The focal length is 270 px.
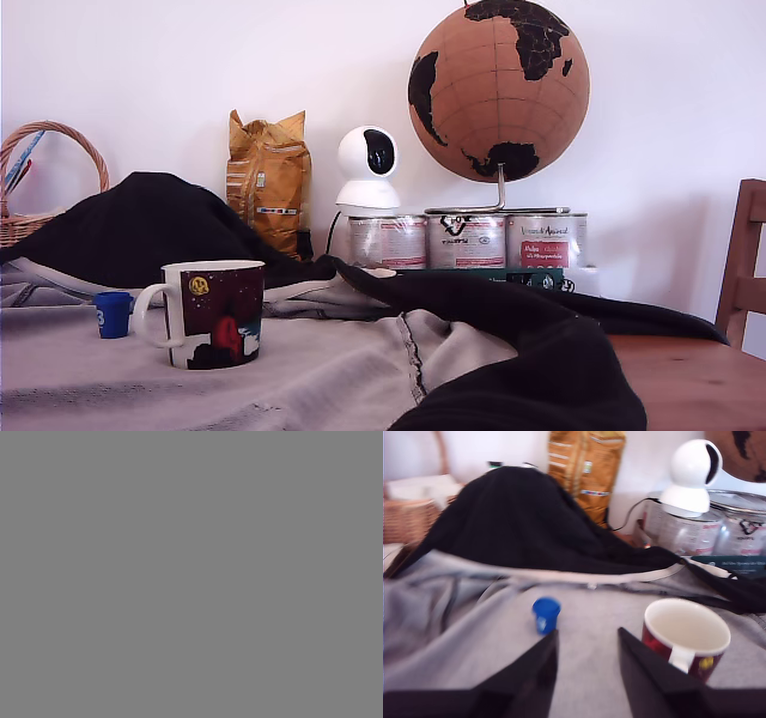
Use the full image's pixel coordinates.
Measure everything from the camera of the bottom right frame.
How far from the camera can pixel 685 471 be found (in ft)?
1.636

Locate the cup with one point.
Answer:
(685, 637)

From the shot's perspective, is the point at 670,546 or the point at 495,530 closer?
the point at 495,530

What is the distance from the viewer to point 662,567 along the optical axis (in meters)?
0.459

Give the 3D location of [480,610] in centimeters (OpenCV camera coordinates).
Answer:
(-13.0, 5.1, 37.0)

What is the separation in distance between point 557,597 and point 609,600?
84mm

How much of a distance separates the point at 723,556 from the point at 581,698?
37.6cm

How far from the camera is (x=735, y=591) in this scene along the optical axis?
16.50 inches

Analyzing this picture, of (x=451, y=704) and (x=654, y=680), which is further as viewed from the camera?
(x=654, y=680)

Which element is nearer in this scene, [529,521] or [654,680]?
[654,680]

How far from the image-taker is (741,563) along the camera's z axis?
502 millimetres

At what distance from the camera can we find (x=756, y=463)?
0.536 metres

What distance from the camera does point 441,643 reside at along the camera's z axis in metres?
0.306

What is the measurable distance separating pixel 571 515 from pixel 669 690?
424mm

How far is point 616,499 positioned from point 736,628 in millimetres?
443

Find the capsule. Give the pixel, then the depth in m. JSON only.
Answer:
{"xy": [546, 613], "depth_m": 0.343}

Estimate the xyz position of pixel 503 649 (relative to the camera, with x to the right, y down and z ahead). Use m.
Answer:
(-0.087, 0.090, 0.323)

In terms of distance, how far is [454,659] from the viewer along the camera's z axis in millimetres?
301

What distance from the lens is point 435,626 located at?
33.9 cm
